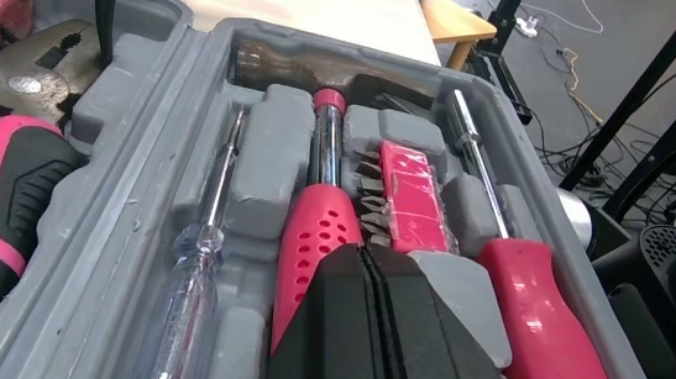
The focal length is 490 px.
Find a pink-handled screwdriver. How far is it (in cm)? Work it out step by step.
Pixel: (323, 221)
Edges: (290, 217), (359, 232)
Span in pixels = sqrt((359 - 290)^2 + (232 - 217)^2) = 71 px
Actual span: about 1.9 cm
Depth = focal length * actual span / span in pixels = 490 * 1.9 / 71 = 13.1 cm
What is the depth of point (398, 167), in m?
0.152
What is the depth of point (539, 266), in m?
0.131
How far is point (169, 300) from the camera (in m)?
0.101
